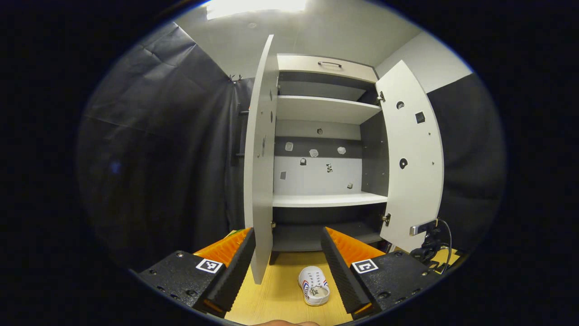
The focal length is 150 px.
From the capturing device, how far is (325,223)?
0.686 meters

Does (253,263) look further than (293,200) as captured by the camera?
No

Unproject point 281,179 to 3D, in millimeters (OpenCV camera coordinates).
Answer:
(-38, 86, 744)

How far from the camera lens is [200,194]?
73.8 cm

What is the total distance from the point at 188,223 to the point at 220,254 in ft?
2.523

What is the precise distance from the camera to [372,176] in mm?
619

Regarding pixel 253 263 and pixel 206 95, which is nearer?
pixel 253 263

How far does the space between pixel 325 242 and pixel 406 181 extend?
43.3 centimetres

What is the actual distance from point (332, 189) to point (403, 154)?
439 mm

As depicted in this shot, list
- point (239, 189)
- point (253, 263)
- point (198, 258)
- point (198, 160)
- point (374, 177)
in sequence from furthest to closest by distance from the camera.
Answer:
point (239, 189), point (198, 160), point (374, 177), point (253, 263), point (198, 258)

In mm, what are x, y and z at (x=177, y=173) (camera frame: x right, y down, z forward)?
(-545, 51, 549)

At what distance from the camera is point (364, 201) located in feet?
1.531

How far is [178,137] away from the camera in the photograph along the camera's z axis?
0.538 metres

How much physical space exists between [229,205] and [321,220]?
667mm

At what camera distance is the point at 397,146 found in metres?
0.421

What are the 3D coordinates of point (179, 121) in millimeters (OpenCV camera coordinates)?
(-530, -236, 524)

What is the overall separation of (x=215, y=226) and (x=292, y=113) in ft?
3.238

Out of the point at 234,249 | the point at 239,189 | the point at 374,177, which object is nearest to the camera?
the point at 234,249

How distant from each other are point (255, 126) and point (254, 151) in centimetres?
4.8

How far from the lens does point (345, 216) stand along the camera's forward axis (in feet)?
2.330

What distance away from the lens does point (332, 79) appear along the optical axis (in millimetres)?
561

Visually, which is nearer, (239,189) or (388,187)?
(388,187)

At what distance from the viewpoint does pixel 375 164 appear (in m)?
0.594
